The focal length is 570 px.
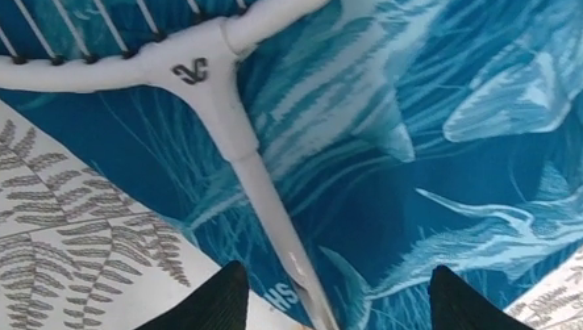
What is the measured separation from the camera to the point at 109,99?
0.477ft

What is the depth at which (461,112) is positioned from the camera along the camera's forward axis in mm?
130

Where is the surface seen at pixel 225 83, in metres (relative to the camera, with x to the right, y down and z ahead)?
(-0.014, -0.018, 0.128)

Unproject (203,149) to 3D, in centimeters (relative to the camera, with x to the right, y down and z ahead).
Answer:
(-2.2, -0.4, 14.9)

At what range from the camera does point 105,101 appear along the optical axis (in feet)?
0.48

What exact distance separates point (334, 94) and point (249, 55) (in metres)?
0.02

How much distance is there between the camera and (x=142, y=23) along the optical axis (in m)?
0.13

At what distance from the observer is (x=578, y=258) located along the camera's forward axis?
0.19m

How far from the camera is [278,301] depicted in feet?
0.57

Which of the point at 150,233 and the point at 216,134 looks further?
the point at 150,233

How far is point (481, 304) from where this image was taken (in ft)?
0.35

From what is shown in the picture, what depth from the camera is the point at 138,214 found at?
18.3cm

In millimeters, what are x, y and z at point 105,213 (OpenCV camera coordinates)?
(-57, 15, 182)

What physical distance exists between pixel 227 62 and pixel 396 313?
3.70 inches

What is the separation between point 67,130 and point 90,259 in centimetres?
5.2

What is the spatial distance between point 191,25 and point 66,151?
0.07m

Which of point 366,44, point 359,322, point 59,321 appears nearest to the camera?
point 366,44

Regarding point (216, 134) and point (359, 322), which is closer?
point (216, 134)

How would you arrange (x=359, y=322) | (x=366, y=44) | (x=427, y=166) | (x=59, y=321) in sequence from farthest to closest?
(x=59, y=321) > (x=359, y=322) > (x=427, y=166) > (x=366, y=44)

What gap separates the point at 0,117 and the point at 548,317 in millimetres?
194

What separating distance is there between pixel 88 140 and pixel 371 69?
78 mm

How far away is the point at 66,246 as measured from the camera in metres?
0.19

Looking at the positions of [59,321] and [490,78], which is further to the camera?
[59,321]
